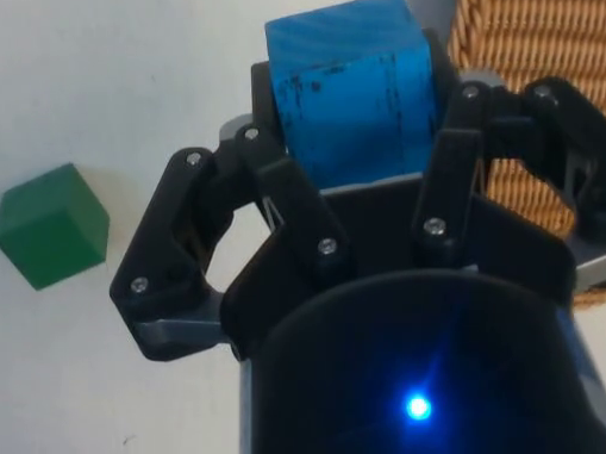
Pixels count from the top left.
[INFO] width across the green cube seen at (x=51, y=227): 6.9 cm
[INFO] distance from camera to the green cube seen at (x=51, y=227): 43.2 cm
